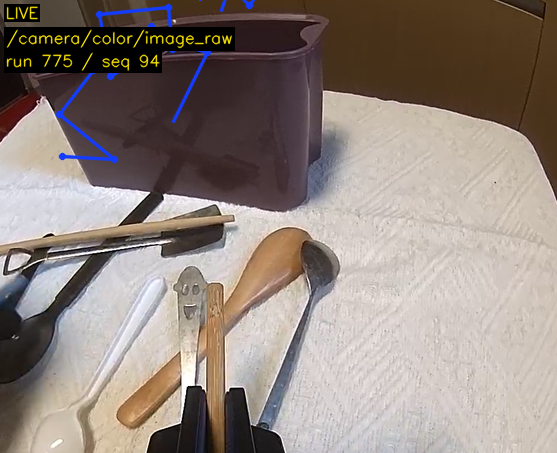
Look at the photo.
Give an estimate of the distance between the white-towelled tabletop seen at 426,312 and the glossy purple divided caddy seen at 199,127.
About 16.4 cm.
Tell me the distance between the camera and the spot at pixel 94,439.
About 14.5 cm.
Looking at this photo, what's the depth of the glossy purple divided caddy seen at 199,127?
About 21.4 cm.
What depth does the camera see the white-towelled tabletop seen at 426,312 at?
About 19.2 cm.
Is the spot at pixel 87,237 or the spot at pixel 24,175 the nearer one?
The spot at pixel 87,237.
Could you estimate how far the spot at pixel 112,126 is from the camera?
About 22.9 cm.
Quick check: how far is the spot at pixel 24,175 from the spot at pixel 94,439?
About 27.7 cm.
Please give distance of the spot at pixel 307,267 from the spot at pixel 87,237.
About 14.7 cm.
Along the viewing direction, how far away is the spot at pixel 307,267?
About 20.9 cm.
